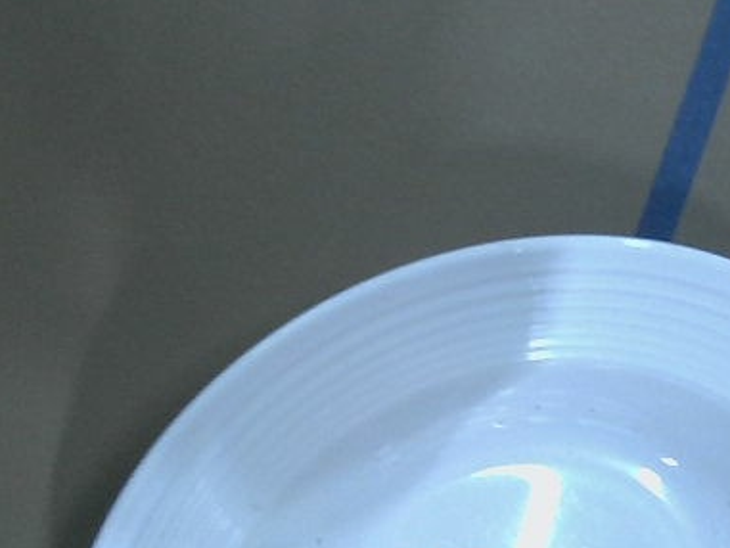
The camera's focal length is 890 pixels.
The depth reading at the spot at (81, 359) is 0.214 m.
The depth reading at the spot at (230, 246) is 0.214 m.
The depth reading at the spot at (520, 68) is 0.214 m.
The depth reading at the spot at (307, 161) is 0.213 m.
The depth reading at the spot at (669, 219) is 0.222 m.
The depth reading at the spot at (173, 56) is 0.208 m.
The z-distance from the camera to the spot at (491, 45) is 0.213 m.
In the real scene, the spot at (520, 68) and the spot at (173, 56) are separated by 0.081 m, point to point.
